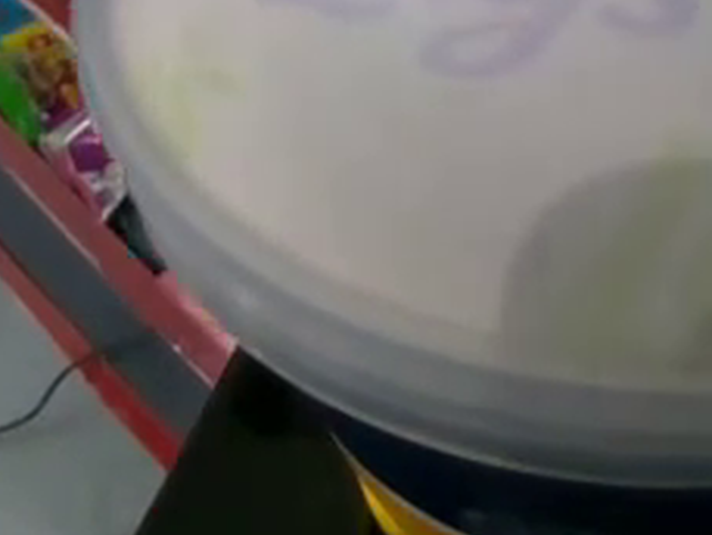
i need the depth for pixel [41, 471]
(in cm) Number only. 127.6
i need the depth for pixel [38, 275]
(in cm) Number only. 126.9
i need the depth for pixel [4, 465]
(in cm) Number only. 128.8
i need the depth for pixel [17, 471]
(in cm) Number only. 128.2
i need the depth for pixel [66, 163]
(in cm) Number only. 85.6
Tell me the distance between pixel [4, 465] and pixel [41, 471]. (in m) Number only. 0.047
